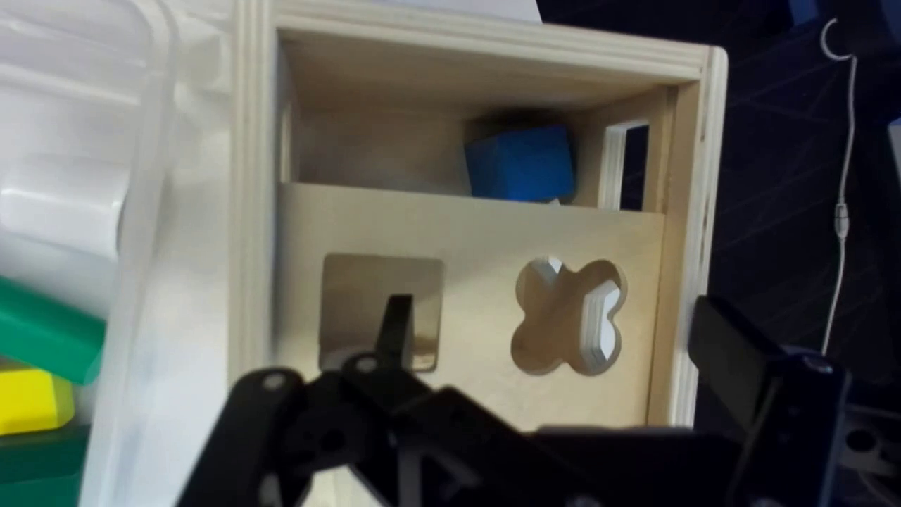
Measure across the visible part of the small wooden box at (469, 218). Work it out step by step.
True size ≈ 13.8 cm
Opposite edges: (233, 194), (710, 243)
Apparent size = √((710 − 233)² + (243 − 194)²) = 480 px
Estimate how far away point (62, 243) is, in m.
0.206
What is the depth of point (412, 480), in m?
0.099
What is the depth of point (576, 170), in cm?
22.4
